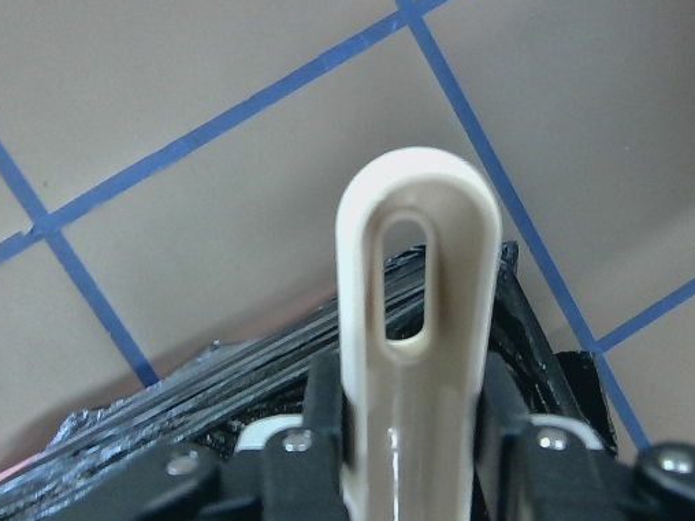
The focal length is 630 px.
The distance from the camera to the spot at pixel x=604, y=60 is 41.8 cm.
By my estimate, the spot at pixel x=619, y=142 is 42.2 cm from the camera.
When the spot at pixel x=335, y=454 and the spot at pixel x=636, y=276 are compared by camera distance, the farther is the spot at pixel x=636, y=276.
The spot at pixel x=368, y=219 has a depth from the camera of 12.9 cm.
The real-world distance between the spot at pixel x=530, y=164 and the spot at pixel x=619, y=142 is approximately 6.5 cm.
In camera coordinates, the spot at pixel x=530, y=164 has a depth of 41.5 cm.
The Euclidean distance from the spot at pixel x=636, y=276 to the spot at pixel x=335, y=454 measures 37.5 cm.
